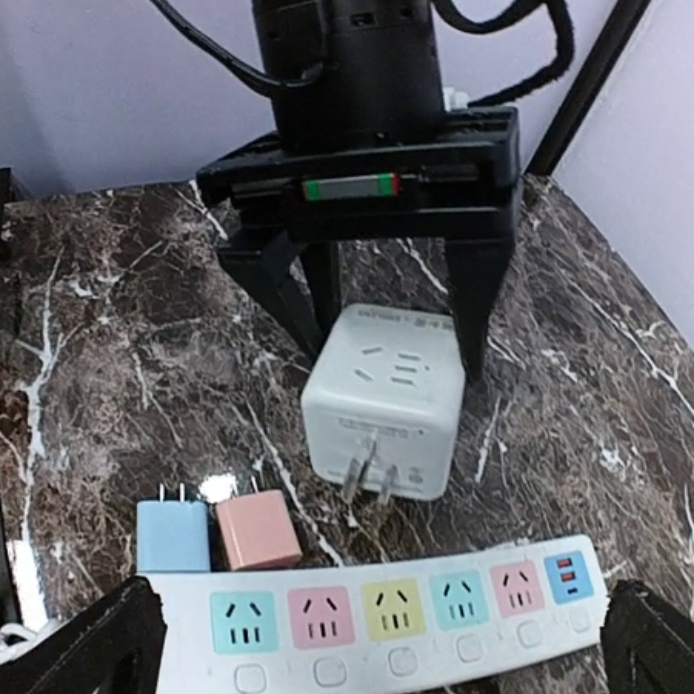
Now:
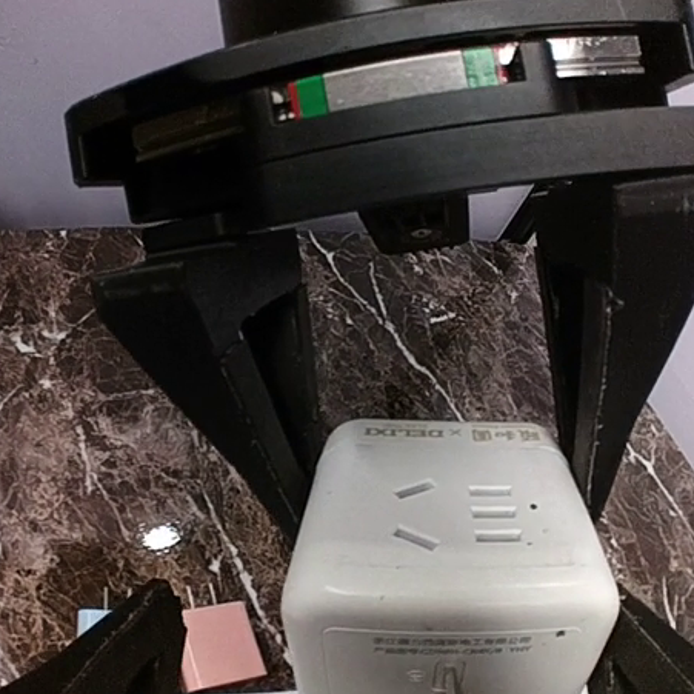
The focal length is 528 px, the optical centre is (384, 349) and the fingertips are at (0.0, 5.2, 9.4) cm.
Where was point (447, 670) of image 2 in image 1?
[371, 440]
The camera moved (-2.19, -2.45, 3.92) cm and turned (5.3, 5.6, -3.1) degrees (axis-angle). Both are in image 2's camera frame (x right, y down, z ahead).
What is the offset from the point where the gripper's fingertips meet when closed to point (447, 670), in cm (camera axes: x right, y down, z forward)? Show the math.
In image 1: (371, 440)
Lens distortion: too large to triangulate
Depth ~ 7.8 cm
Right of the camera ~ 1.1 cm
Down from the camera ~ 5.4 cm
Offset = (right, down, depth) - fingertips = (1.1, 5.4, 7.8) - (0.0, 5.2, 9.4) = (1.1, 0.2, -1.6) cm
Between the fingers? yes
